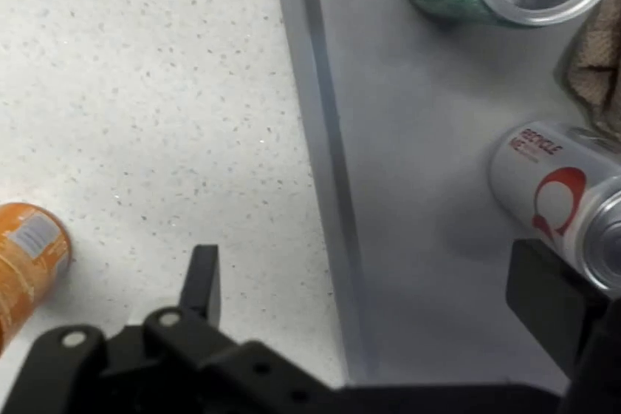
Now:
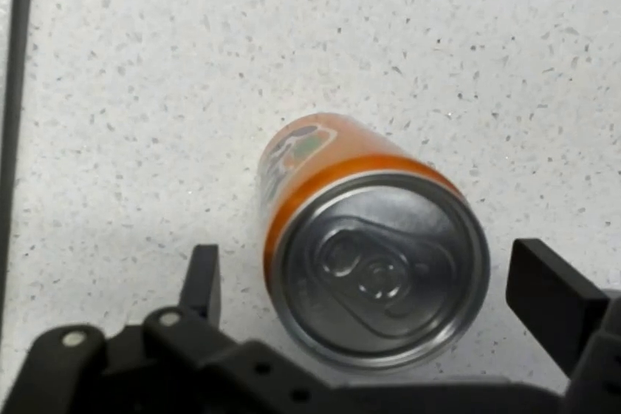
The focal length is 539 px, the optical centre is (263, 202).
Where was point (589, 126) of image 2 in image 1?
[210, 233]
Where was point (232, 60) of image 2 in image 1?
out of view
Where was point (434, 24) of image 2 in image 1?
[99, 155]
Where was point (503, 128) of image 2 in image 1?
[151, 227]
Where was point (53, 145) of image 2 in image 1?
out of view
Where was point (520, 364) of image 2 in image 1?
hidden
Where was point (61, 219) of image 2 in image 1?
out of view
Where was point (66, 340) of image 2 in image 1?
on the gripper
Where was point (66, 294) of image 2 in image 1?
out of view
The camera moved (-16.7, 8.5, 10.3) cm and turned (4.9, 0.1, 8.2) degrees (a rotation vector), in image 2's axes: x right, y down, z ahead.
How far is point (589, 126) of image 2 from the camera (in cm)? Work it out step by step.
In image 1: (210, 233)
Lens distortion: small
With the camera's turn undone = (210, 233) rotated by (-4.9, -0.1, -8.2) degrees = (217, 287)
Parallax in x = 217 - 589 = -372 px
Pixels from centre = 217 - 263 = -46 px
Depth = (focal length * move right - pixels from centre * move ahead) / parallax = (539 * (-16.7) - (-46) * 10.3) / (-372) = (-9001.3 - (-473.8)) / (-372) = -8527.5 / (-372) = 22.9 cm
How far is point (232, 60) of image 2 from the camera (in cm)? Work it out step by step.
In image 1: out of view, so can't triangulate
Estimated depth ≈ 21.7 cm
